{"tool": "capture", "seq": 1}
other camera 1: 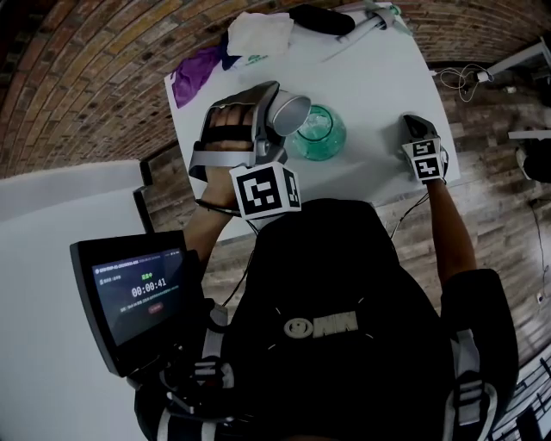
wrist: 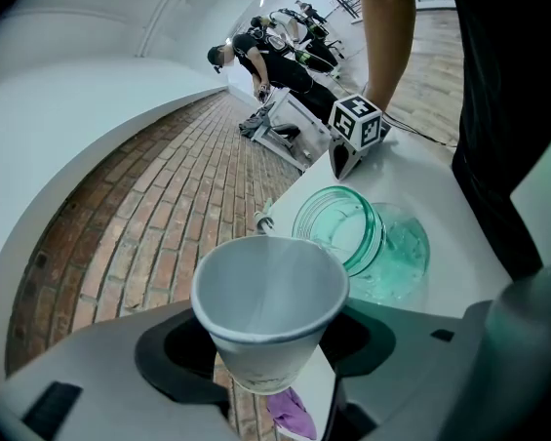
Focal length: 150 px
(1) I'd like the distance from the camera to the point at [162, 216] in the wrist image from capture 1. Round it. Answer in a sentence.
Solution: It's roughly 16 in from the lens.
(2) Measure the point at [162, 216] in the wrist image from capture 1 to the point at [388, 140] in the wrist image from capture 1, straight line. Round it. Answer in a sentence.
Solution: My estimate is 28 in.
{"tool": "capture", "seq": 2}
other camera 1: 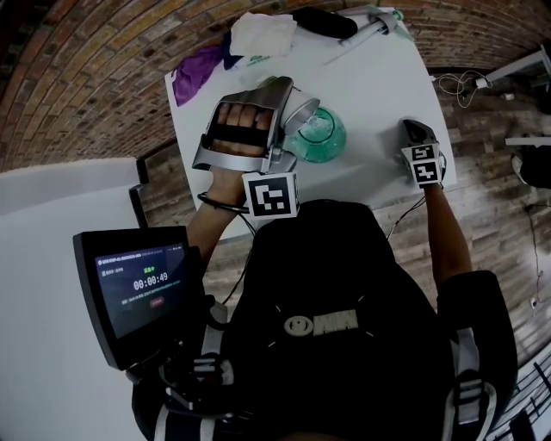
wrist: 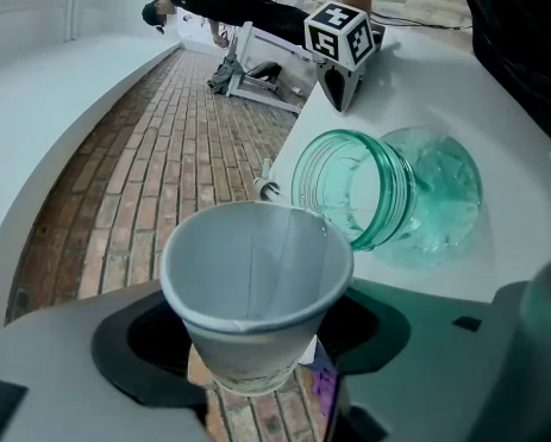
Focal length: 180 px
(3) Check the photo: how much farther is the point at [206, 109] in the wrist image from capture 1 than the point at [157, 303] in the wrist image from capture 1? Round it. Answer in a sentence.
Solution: Depth difference is 38 in.
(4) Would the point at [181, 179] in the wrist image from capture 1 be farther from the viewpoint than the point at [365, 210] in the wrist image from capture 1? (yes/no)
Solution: Yes
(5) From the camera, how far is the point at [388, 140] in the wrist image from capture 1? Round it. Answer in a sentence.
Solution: It's about 12 in away.
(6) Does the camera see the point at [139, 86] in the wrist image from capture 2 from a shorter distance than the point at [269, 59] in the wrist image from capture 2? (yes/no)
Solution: Yes
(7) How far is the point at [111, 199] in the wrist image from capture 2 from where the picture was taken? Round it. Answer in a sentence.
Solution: That's 16 in.
